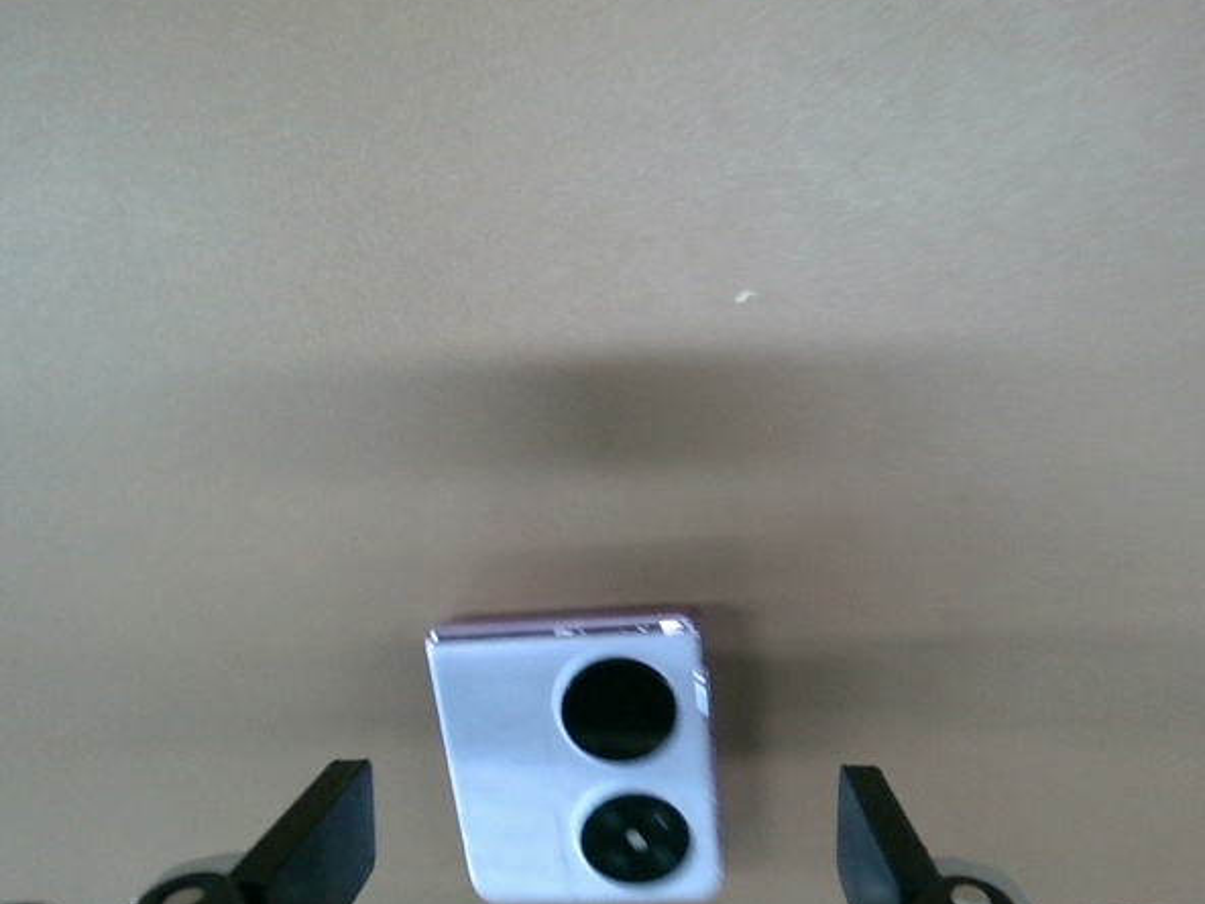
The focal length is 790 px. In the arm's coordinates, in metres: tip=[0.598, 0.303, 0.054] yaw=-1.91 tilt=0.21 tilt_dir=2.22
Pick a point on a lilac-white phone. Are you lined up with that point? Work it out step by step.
Lilac-white phone: at (579, 754)
Where the gripper would land: (637, 678)
Offset right in the image ~ -0.017 m
Offset up in the image ~ -0.024 m
Image right, in the arm's axes = (cos(yaw), sin(yaw)) = (cos(-1.91), sin(-1.91)) = (-0.333, -0.943)
Image up, in the arm's axes = (-sin(yaw), cos(yaw)) = (0.943, -0.333)
Move = offset right * image right + offset up * image up = -0.017 * (-0.333, -0.943) + (-0.024) * (0.943, -0.333) = (-0.017, 0.024) m
Goal = tip + move = (0.598, 0.303) + (-0.017, 0.024) = (0.581, 0.327) m
Distance to move = sqrt((-0.017)**2 + 0.024**2) = 0.029 m
Lined up (within 0.02 m)? 0.029 >= 0.02, so no
